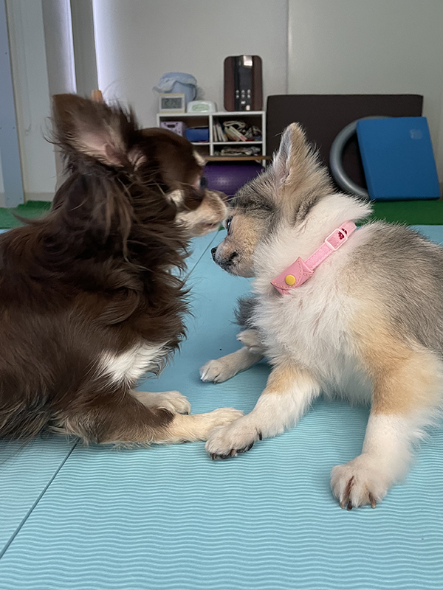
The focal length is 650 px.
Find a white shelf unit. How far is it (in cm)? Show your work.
Pixel: (221, 118)
Opposite edges: (157, 120), (265, 136)
Size in pixels = √((265 - 157)² + (136 - 120)²) = 109 px
Physical size ≈ 59.1 cm
Depth = focal length × physical size / size in pixels = 650 × 59.1 / 109 = 352.4 cm
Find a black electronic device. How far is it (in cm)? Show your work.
Pixel: (243, 83)
Opposite edges: (242, 55), (244, 110)
Size in pixels = √((244 - 242)² + (110 - 55)²) = 55 px
Physical size ≈ 29.0 cm
Depth = focal length × physical size / size in pixels = 650 × 29.0 / 55 = 342.7 cm
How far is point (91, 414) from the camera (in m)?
1.151
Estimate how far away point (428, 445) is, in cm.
118.4
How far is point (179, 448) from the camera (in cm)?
119.4
